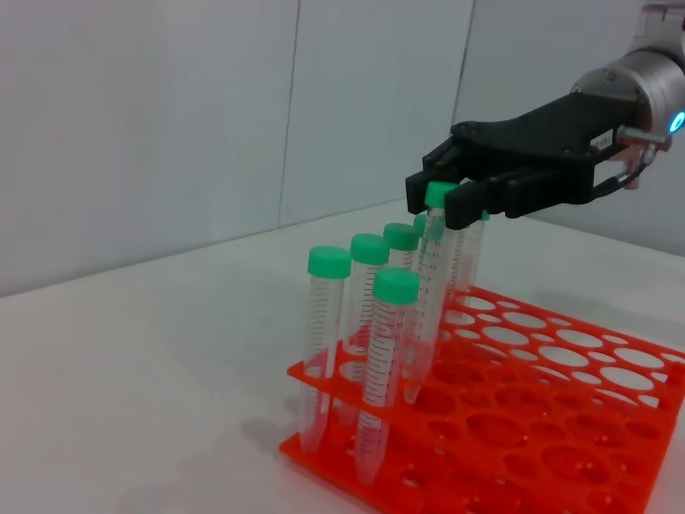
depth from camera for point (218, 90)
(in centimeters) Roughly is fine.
About 60 cm from the camera.
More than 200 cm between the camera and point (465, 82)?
No.
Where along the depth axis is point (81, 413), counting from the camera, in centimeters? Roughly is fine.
About 37 cm.
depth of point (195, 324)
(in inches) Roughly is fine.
Close to 19 in.
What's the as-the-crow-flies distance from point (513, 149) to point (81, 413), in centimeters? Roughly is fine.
28 cm
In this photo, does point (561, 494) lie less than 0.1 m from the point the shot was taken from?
No.
